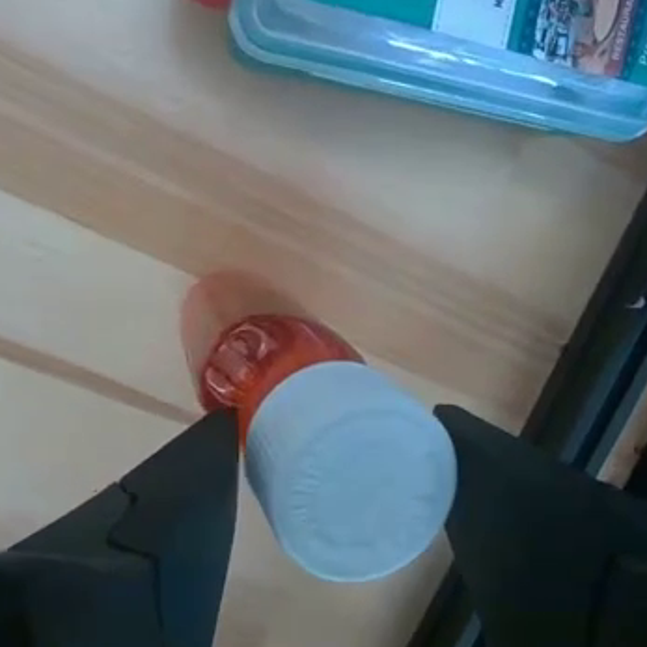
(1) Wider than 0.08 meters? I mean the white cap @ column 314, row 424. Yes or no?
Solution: No.
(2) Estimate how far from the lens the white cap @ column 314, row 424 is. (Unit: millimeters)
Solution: 86 millimeters.
